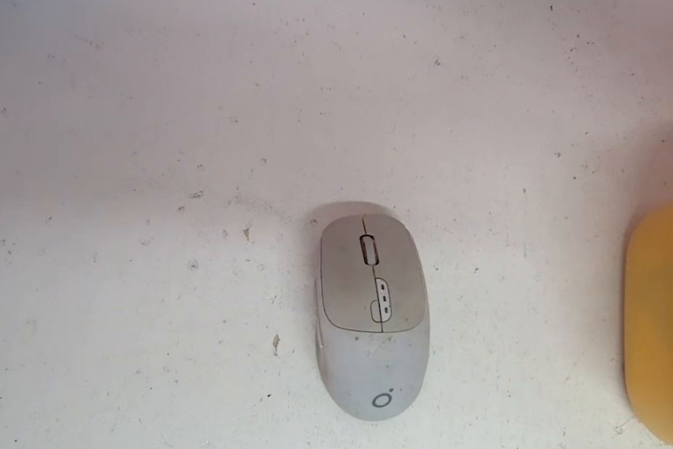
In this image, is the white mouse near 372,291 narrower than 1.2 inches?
no
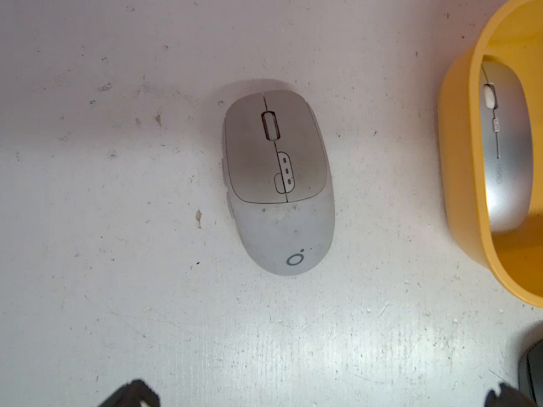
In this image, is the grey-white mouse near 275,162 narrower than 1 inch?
no
